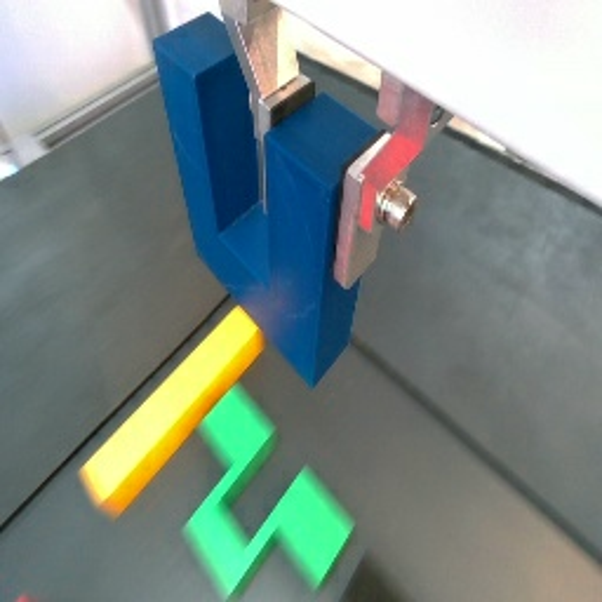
Question: How far off is pixel column 497, row 309 from whoever took this picture?
(A) 371 millimeters (B) 176 millimeters
Answer: A

Question: please estimate depth for pixel column 422, row 431
(A) 394 millimeters (B) 272 millimeters (C) 827 millimeters (D) 571 millimeters
Answer: A

Question: What distance is pixel column 542, row 478 from the camera at?
(A) 348 millimeters (B) 72 millimeters (C) 158 millimeters
Answer: A

Question: Depth estimate for pixel column 572, row 459, please.
(A) 337 millimeters (B) 81 millimeters (C) 165 millimeters (D) 40 millimeters
Answer: A

Question: Can you tell how far pixel column 262, row 487 is from the camera?
(A) 787 millimeters (B) 370 millimeters
Answer: B

